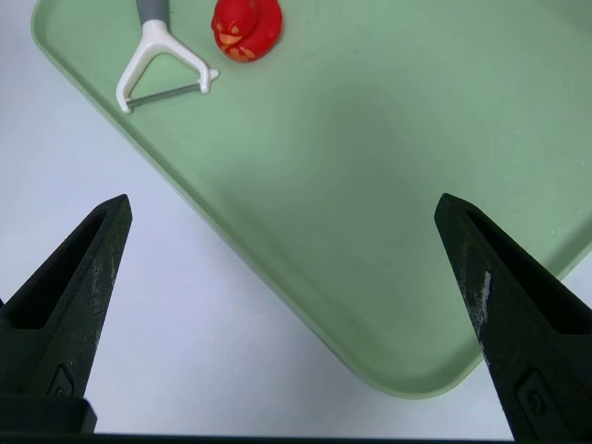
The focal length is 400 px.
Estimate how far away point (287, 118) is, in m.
0.253
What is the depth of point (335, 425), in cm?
21.4
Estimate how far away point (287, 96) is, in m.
0.256
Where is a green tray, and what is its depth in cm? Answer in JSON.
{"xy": [412, 100], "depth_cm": 23.8}
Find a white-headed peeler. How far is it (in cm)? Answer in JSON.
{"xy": [158, 42], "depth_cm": 27.0}
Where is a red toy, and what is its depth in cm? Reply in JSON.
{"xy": [248, 19], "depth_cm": 23.3}
